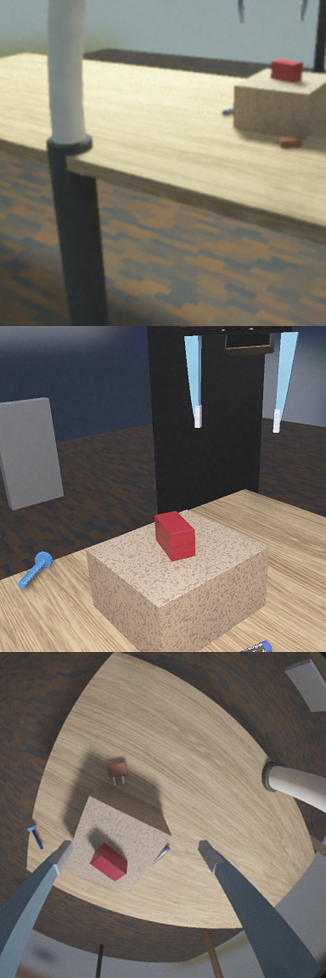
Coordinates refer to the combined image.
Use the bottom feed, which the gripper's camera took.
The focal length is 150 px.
If you stretched a string from the surface at (247, 790) straight to the surface at (263, 706), how long would it be?

The distance is about 151.6 centimetres.

If you stretched a string from the box seen at (119, 833) straight to the bolt seen at (35, 835), how long would it be?

The distance is about 27.1 centimetres.

If you stretched a string from the plug seen at (116, 770) straight to the block seen at (109, 862), how long would it be?

The distance is about 17.8 centimetres.

If you stretched a string from the marker seen at (162, 854) straight to the surface at (263, 756), how long would it be?

The distance is about 39.1 centimetres.

If you stretched a string from the surface at (121, 929) straight to the surface at (157, 917), how long would it be?

The distance is about 224.2 centimetres.

